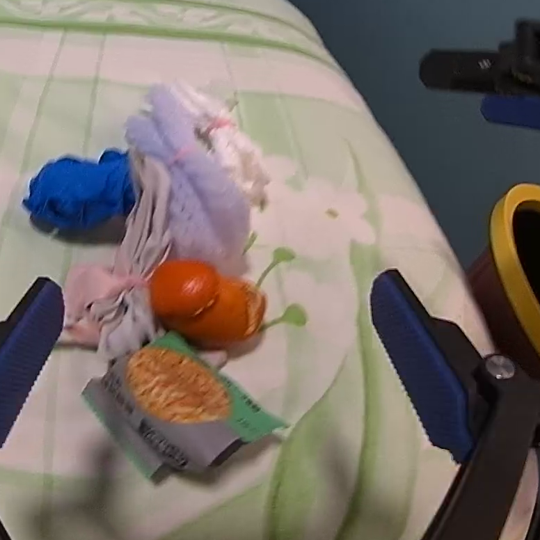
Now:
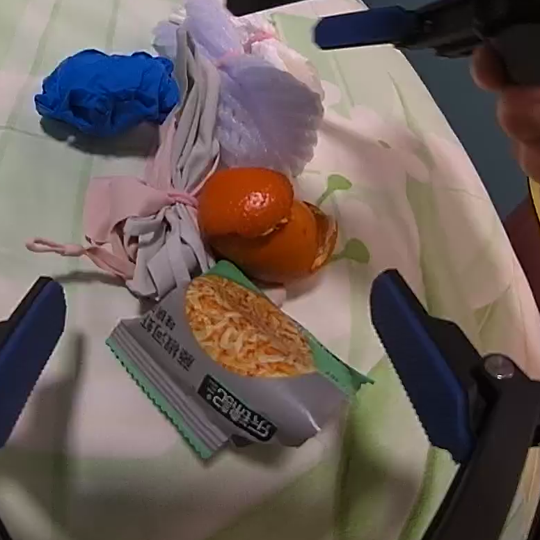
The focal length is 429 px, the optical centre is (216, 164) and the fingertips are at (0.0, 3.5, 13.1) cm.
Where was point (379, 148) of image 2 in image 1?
[326, 218]
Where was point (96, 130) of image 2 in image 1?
[72, 227]
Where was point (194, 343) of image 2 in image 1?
[133, 397]
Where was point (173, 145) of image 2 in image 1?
[130, 240]
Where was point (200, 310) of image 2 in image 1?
[137, 374]
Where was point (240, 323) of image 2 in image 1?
[164, 383]
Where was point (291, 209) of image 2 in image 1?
[218, 292]
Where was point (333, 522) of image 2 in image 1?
[264, 535]
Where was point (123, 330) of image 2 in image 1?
[93, 386]
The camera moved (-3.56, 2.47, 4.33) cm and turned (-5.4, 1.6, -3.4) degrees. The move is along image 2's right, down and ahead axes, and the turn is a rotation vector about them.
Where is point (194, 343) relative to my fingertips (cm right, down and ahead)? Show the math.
Match in image 1: (133, 397)
Lens distortion: too large to triangulate
Depth by eye ≈ 11.2 cm
Right of the camera ≈ -0.6 cm
Down from the camera ≈ 5.0 cm
Offset = (right, down, depth) − fingertips = (-0.6, 5.0, 11.2) − (0.0, 3.5, 13.1) = (-0.6, 1.5, -1.9) cm
Would closing now pinch that exact spot? yes
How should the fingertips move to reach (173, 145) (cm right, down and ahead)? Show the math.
Match in image 1: (130, 240)
Lens distortion: small
With the camera's turn undone = (130, 240) rotated by (5.4, -1.6, 3.4) degrees = (115, 194)
Disparity in x = 115 − 173 = -58 px
Pixels from centre = 115 − 216 = -101 px
Depth = (focal length × move right − pixels from centre × move ahead) / disparity = (429 × (-3.56) − (-101) × 4.33) / (-58) = (-1527.24 − (-437.33)) / (-58) = -1089.91 / (-58) = 18.8 cm
Right of the camera = (x − centre x) × depth / focal length = (173 − 216) × 18.8 / 429 = -1.9 cm
Down from the camera = (y − centre y) × depth / focal length = (145 − 164) × 18.8 / 429 = -0.8 cm
Offset = (right, down, depth) − fingertips = (-1.9, -0.8, 18.8) − (0.0, 3.5, 13.1) = (-1.9, -4.3, 5.7) cm
Would closing now pinch that exact spot? no
